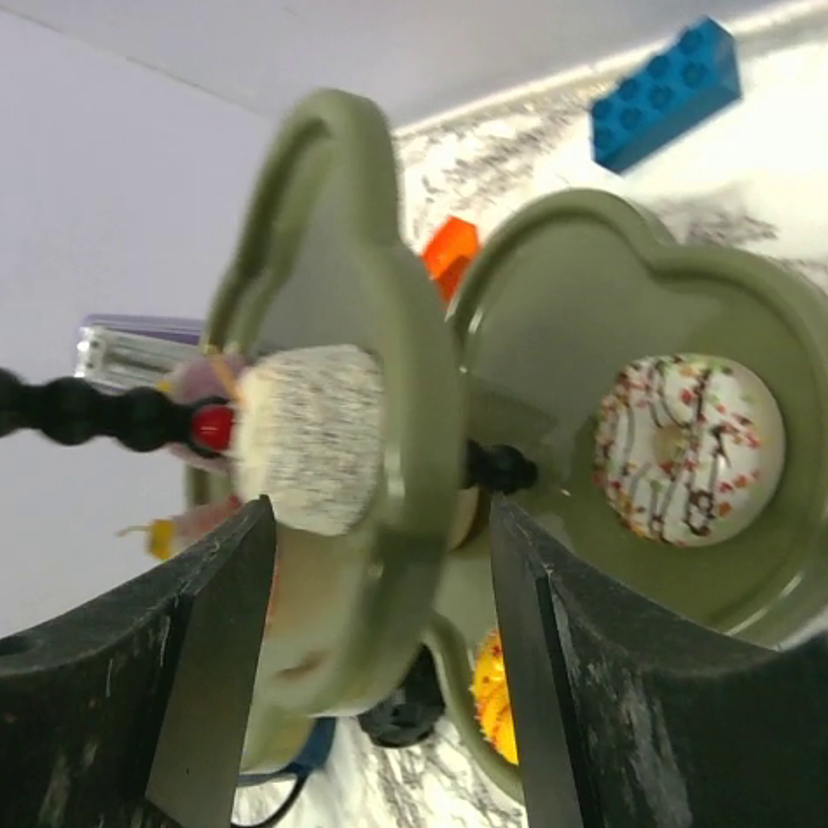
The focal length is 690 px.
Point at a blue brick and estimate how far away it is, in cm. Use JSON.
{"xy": [690, 79], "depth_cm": 27.2}
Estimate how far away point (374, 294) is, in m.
0.174
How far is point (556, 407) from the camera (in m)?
0.328
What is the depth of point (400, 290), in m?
0.171
